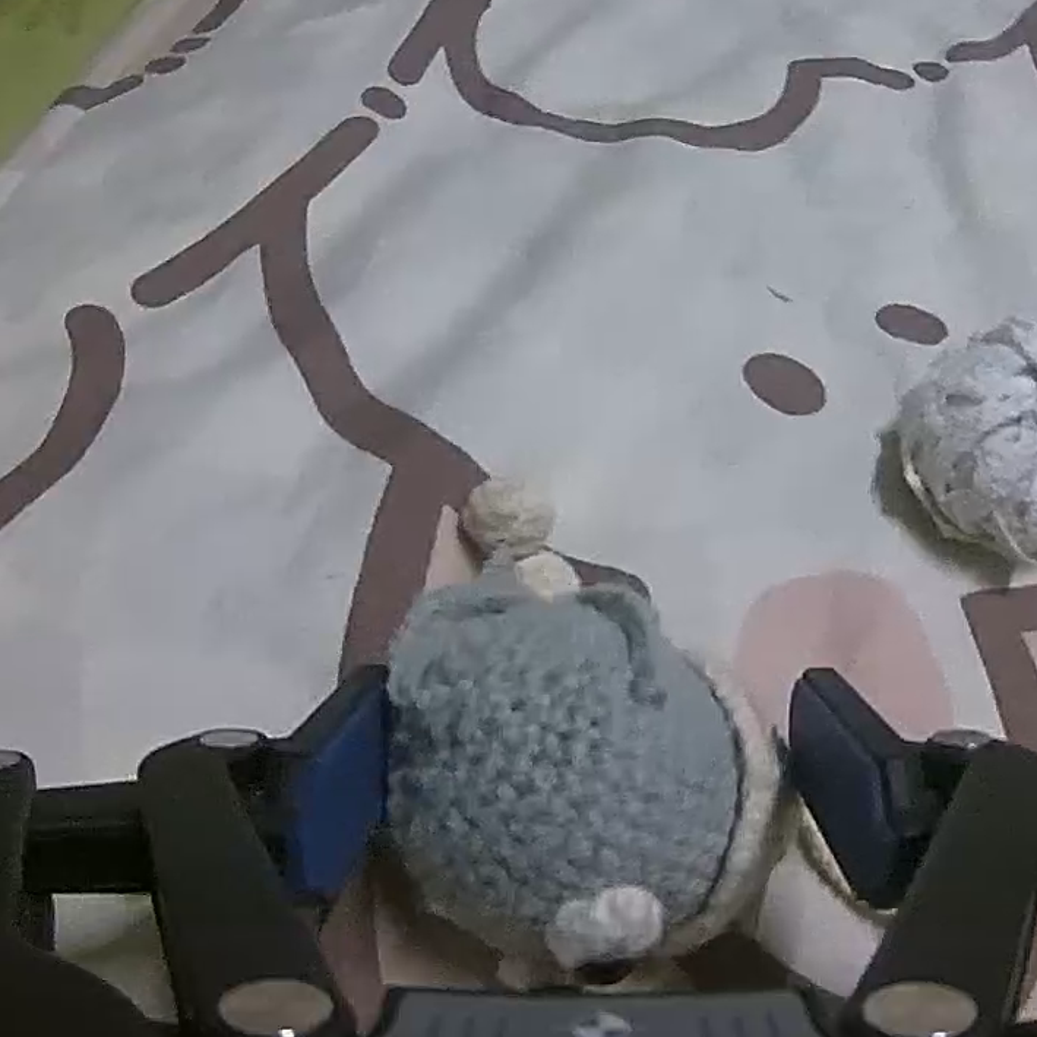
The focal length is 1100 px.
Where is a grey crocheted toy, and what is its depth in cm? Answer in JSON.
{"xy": [579, 792], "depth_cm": 11.9}
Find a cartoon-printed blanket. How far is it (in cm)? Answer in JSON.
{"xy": [596, 151], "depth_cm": 29.5}
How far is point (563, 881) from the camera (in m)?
0.117
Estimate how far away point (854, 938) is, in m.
0.155
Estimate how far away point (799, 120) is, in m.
0.322
